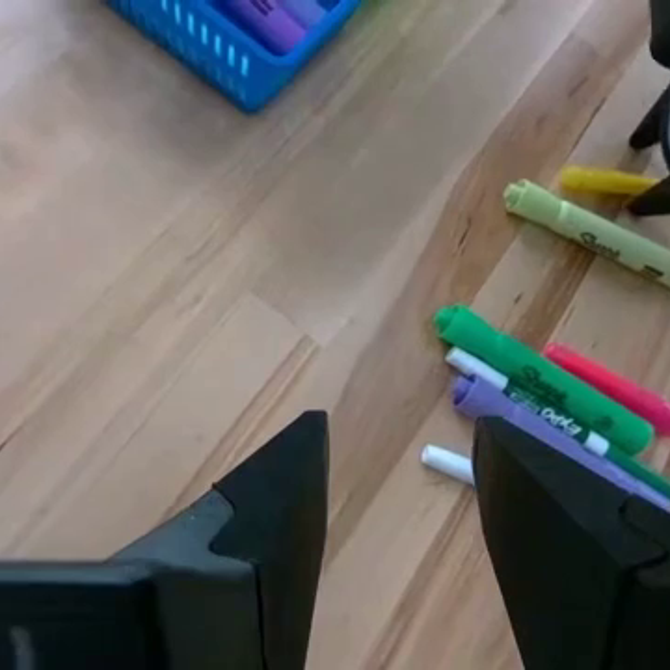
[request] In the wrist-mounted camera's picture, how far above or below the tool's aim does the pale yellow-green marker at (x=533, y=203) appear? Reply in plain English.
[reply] I'd say 1.5 cm up.
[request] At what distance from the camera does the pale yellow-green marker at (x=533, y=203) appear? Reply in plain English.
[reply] Close to 31.8 cm.
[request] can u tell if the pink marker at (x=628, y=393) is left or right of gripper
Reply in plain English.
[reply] Right, I think.
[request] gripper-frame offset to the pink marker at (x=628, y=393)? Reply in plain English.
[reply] Shift 12.7 cm right, 7.5 cm down and 18.3 cm forward.
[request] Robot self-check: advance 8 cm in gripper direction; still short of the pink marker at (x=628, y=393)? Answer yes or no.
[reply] yes
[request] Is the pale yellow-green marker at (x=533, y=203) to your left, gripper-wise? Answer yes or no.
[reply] no
